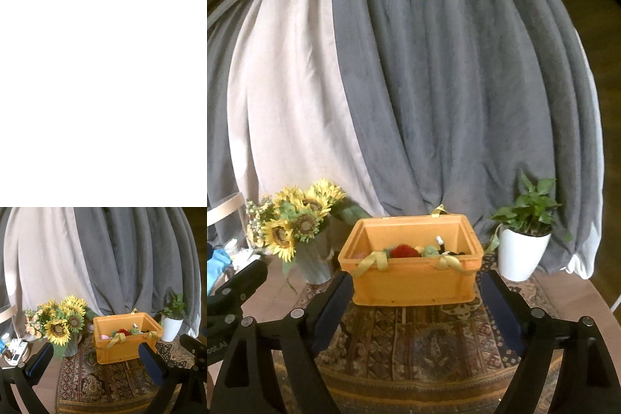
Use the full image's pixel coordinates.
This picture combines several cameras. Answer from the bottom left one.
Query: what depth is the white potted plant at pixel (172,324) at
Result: 17.5 inches
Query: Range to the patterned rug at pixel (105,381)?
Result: 12.9 inches
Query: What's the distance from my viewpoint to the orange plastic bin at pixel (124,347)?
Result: 15.3 inches
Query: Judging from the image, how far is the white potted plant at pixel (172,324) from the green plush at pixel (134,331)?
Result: 8.4 inches
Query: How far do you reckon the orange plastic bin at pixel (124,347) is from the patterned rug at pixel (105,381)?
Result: 6.1 inches
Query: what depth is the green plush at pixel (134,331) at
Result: 18.4 inches
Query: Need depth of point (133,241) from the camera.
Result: 17.0 inches
